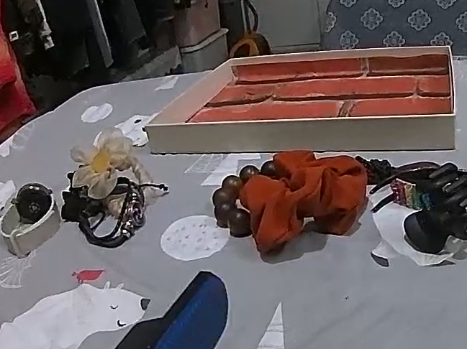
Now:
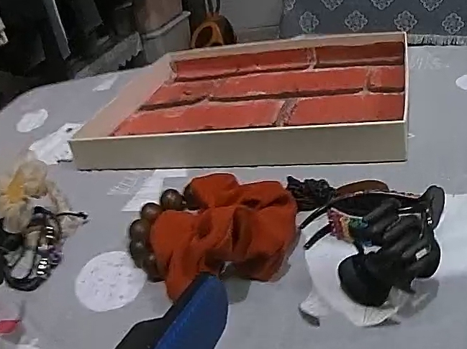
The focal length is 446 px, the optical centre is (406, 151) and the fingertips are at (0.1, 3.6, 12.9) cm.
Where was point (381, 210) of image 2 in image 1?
[441, 171]
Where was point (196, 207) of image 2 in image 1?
[277, 177]
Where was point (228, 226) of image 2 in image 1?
[318, 182]
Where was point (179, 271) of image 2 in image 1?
[271, 220]
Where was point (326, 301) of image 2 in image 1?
[393, 248]
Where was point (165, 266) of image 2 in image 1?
[258, 218]
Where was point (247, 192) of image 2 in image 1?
[325, 163]
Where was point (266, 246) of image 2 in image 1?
[344, 204]
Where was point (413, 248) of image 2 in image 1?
out of view
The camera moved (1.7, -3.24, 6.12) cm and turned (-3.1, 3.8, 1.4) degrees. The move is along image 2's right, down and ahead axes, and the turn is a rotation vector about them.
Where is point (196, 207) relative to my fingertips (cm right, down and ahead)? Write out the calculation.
Match in image 1: (277, 177)
Lens distortion: too large to triangulate
Estimated depth ≈ 26.6 cm
Right of the camera ≈ -13.7 cm
Down from the camera ≈ 3.6 cm
Offset = (right, down, depth) − fingertips = (-13.7, 3.6, 26.6) − (0.1, 3.6, 12.9) = (-13.8, 0.0, 13.7) cm
Is that point where the fingertips would close? no
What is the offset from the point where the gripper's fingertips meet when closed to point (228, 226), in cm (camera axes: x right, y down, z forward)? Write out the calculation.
Match in image 1: (318, 182)
Lens distortion: too large to triangulate
Estimated depth ≈ 20.9 cm
Right of the camera ≈ -8.9 cm
Down from the camera ≈ 3.8 cm
Offset = (right, down, depth) − fingertips = (-8.9, 3.8, 20.9) − (0.1, 3.6, 12.9) = (-9.0, 0.2, 8.0) cm
Is that point where the fingertips would close? no
